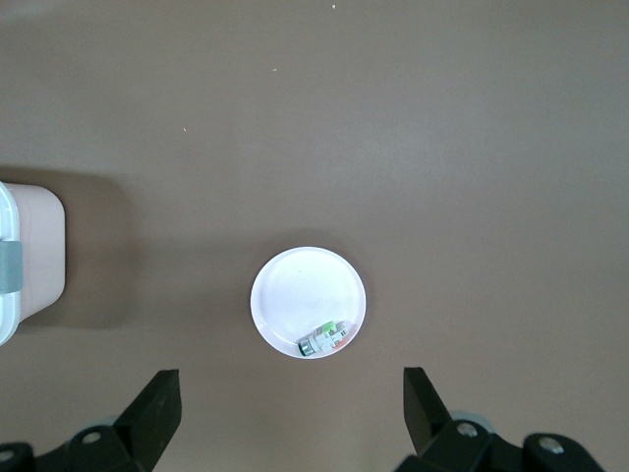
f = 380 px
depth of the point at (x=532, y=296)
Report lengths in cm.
approx. 62.0cm
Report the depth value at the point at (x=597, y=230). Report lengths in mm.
approx. 605mm
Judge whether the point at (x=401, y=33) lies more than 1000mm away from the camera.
no
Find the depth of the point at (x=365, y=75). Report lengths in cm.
approx. 58.2cm
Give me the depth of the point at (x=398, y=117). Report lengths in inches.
approx. 23.2in
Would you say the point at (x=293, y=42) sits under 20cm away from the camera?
no
